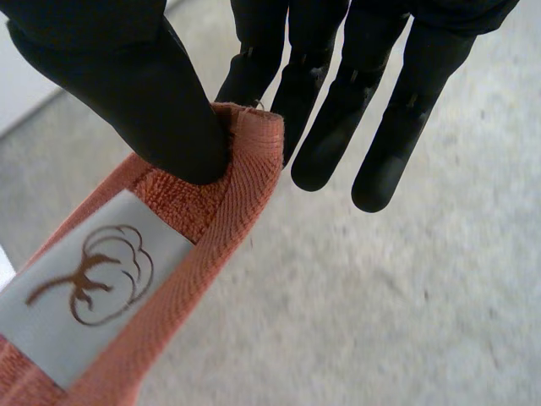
Work out how far the spot at (204, 70) is from the camera's viewpoint. Give it in mm.
Answer: 812 millimeters
Work out how far the spot at (483, 229) is from the camera's viewpoint. Give it in mm.
Answer: 606 millimeters
Work out how far the spot at (349, 336) is from the camera's viewpoint. Give it in mm.
Answer: 591 millimeters
Work out how far the spot at (497, 352) is from the camera's viewpoint. Give it in mm.
Answer: 546 millimeters
Work out how far the spot at (335, 388) is from the camera's viewpoint. Give it in mm.
Answer: 569 millimeters
Work out how far the spot at (384, 224) is from the camera's viewpoint. Give it in mm.
Answer: 640 millimeters
is the camera less than 300 millimeters away from the spot at (275, 393)
Answer: No
